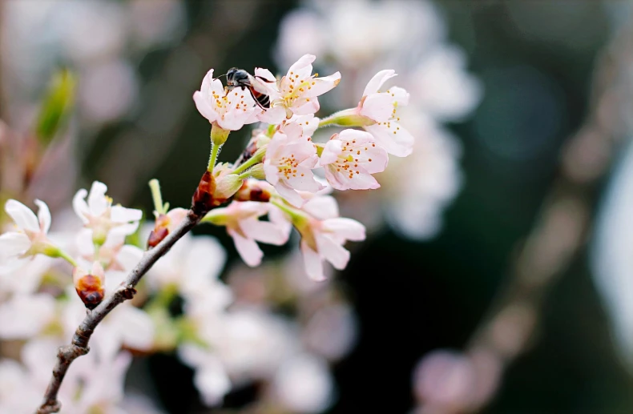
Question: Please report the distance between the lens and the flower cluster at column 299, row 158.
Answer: 20.1 centimeters

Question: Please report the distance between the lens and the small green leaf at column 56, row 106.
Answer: 33.2 centimeters

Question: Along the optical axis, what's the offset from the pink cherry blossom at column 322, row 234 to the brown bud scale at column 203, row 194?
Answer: -4.0 centimeters

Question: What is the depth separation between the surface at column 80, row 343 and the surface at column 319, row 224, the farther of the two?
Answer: 4.0 centimeters

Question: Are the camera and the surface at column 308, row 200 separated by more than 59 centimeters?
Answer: No

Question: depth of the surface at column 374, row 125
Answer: 22.2 centimeters

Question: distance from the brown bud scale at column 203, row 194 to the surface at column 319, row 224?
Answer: 4.9 centimeters

